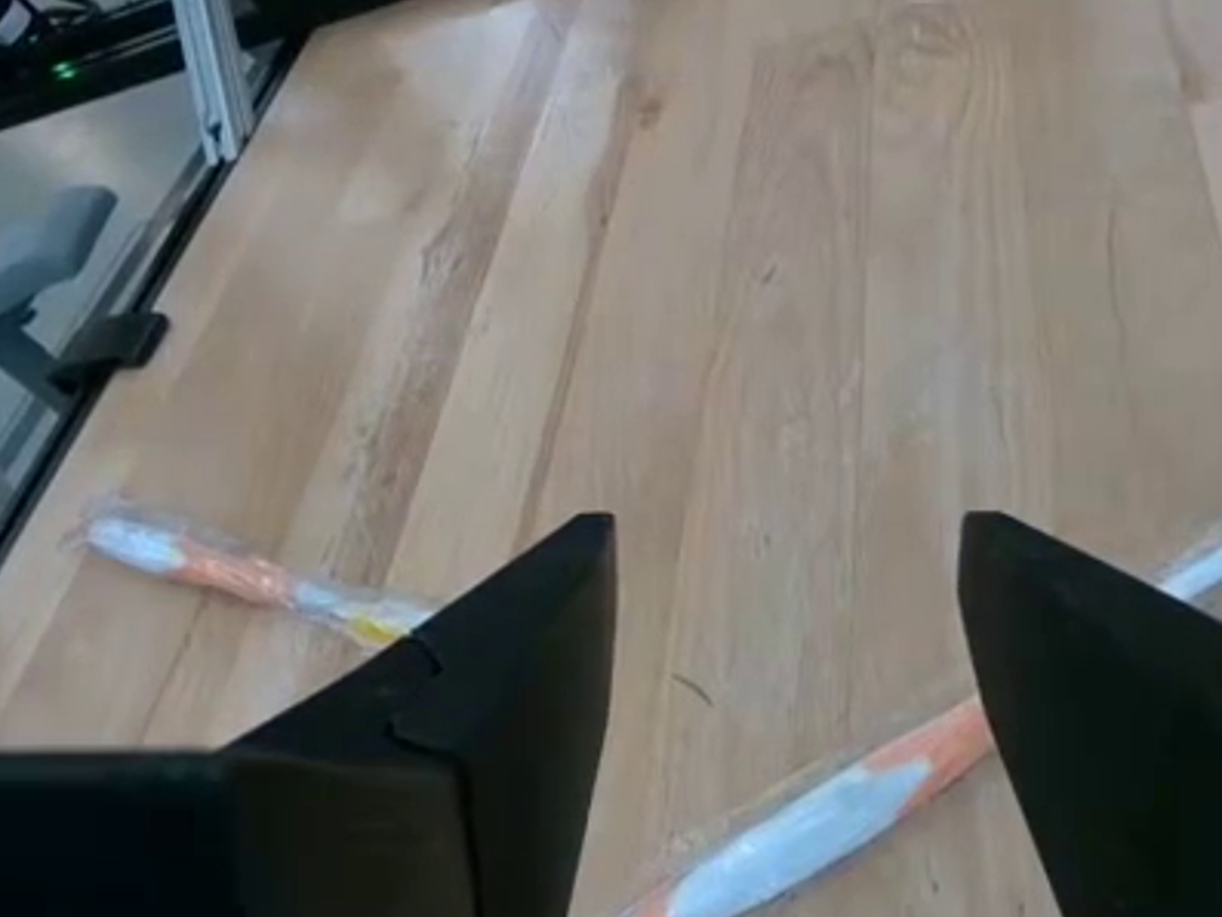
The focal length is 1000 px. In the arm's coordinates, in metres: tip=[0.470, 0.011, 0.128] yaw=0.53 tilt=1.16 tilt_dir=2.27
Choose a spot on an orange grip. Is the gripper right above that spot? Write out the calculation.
Orange grip: at (946, 743)
Where the gripper would land: (975, 877)
Error right in the picture ≈ 0.000 m
Error up in the picture ≈ 0.026 m
Picture right, in the arm's axes = (cos(yaw), sin(yaw)) = (cos(0.53), sin(0.53)) = (0.863, 0.506)
Picture up, in the arm's axes = (-sin(yaw), cos(yaw)) = (-0.506, 0.863)
Move = error right × picture right + error up × picture up = 0.000 × (0.863, 0.506) + 0.026 × (-0.506, 0.863) = (-0.013, 0.022) m
Goal = tip + move = (0.470, 0.011) + (-0.013, 0.022) = (0.457, 0.033) m
Length of the move = √((-0.013)² + 0.022²) = 0.026 m
Lined up (within 0.02 m)? 0.026 ≥ 0.02, so no
